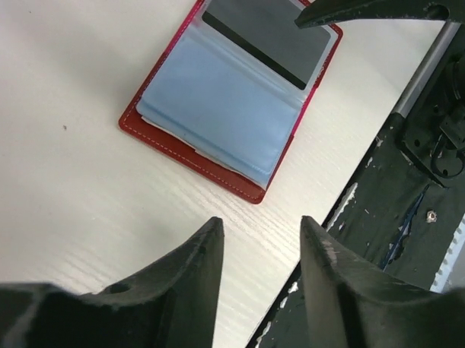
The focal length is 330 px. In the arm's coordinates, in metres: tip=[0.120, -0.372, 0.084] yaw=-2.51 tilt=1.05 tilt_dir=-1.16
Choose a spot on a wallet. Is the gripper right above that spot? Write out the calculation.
Wallet: pixel (214, 112)
Spot straight below the gripper: (221, 224)
Error right in the image ≈ -0.009 m
Error up in the image ≈ 0.072 m
Image right, in the arm's axes = (cos(yaw), sin(yaw)) = (cos(-2.51), sin(-2.51)) = (-0.807, -0.590)
Image up, in the arm's axes = (-sin(yaw), cos(yaw)) = (0.590, -0.807)
Move = error right * image right + error up * image up = -0.009 * (-0.807, -0.590) + 0.072 * (0.590, -0.807) = (0.050, -0.053) m
Goal = tip + move = (0.120, -0.372) + (0.050, -0.053) = (0.170, -0.425) m
Length of the move = sqrt(0.050^2 + (-0.053)^2) = 0.073 m
Lined up (within 0.02 m)? 0.073 >= 0.02, so no
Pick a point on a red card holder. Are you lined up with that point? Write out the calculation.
Red card holder: pixel (135, 127)
Spot straight below the gripper: (221, 224)
Error right in the image ≈ -0.056 m
Error up in the image ≈ 0.059 m
Image right, in the arm's axes = (cos(yaw), sin(yaw)) = (cos(-2.51), sin(-2.51)) = (-0.807, -0.590)
Image up, in the arm's axes = (-sin(yaw), cos(yaw)) = (0.590, -0.807)
Move = error right * image right + error up * image up = -0.056 * (-0.807, -0.590) + 0.059 * (0.590, -0.807) = (0.080, -0.015) m
Goal = tip + move = (0.120, -0.372) + (0.080, -0.015) = (0.200, -0.387) m
Length of the move = sqrt(0.080^2 + (-0.015)^2) = 0.081 m
Lined up (within 0.02 m)? 0.081 >= 0.02, so no
